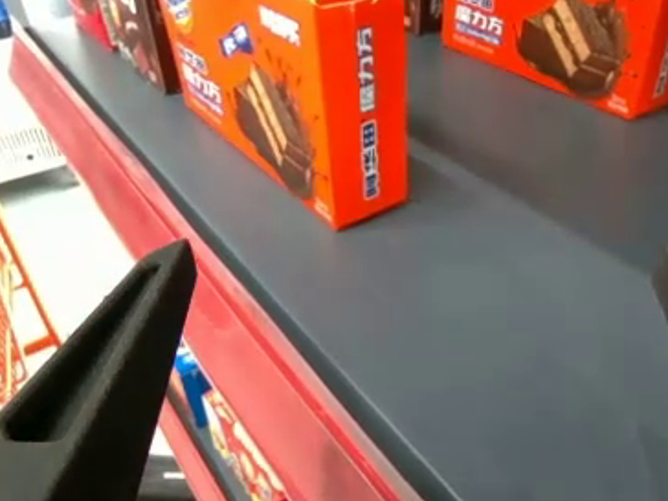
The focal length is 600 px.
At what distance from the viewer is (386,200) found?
0.956 ft

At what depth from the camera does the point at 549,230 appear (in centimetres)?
27.2

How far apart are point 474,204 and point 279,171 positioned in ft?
0.33

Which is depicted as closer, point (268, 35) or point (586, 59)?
point (268, 35)

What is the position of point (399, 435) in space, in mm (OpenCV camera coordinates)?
(22, 61, 192)

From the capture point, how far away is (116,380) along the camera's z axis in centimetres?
8.8

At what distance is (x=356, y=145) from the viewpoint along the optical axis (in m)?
0.27

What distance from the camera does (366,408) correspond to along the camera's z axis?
206 mm

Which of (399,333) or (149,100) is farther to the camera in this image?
(149,100)

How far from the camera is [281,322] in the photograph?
0.24m

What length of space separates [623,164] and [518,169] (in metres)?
0.06

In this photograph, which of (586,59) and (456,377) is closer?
(456,377)

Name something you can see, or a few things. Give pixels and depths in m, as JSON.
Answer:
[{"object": "grey shelf board", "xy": [538, 318], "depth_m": 0.226}, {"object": "orange box", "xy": [290, 77], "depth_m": 0.271}]

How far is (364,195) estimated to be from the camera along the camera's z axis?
0.28m

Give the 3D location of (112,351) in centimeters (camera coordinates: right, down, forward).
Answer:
(-3.4, 1.6, 9.4)

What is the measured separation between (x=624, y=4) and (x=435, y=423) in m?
0.29

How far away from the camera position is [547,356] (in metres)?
0.21

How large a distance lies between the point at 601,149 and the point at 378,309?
0.19 meters
